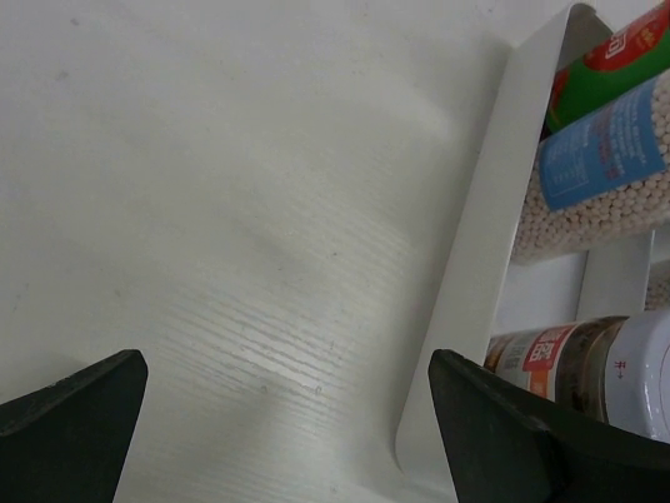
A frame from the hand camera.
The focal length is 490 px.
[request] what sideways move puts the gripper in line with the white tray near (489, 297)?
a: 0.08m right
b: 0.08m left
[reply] a
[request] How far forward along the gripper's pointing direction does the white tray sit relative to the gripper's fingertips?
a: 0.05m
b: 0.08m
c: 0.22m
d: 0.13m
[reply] a
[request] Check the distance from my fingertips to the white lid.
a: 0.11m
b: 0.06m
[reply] a
